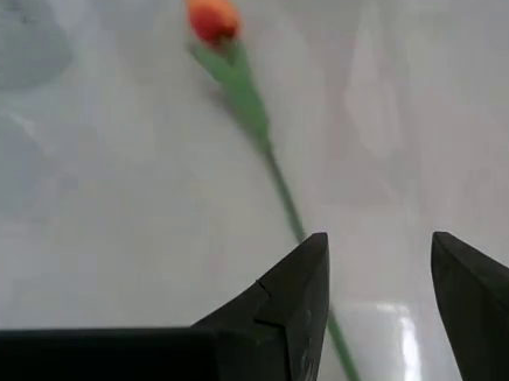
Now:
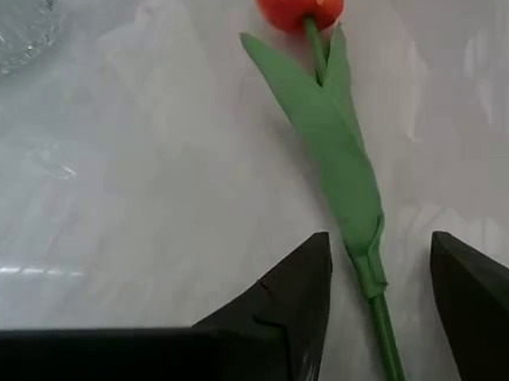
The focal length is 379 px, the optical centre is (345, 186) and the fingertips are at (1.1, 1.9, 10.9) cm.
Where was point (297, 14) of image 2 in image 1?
[214, 32]
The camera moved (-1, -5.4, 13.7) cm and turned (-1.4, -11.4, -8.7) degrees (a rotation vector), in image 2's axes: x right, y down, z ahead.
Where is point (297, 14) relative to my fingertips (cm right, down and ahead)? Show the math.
In image 1: (214, 32)
Lens distortion: too large to triangulate
Depth by eye ~ 14.1 cm
Right of the camera = (x - centre x) * depth / focal length = (297 - 345) * 14.1 / 379 = -1.8 cm
Down from the camera = (y - centre y) * depth / focal length = (14 - 186) * 14.1 / 379 = -6.4 cm
Offset = (right, down, depth) - fingertips = (-1.8, -6.4, 14.1) - (1.1, 1.9, 10.9) = (-2.9, -8.3, 3.2) cm
Between the fingers? no
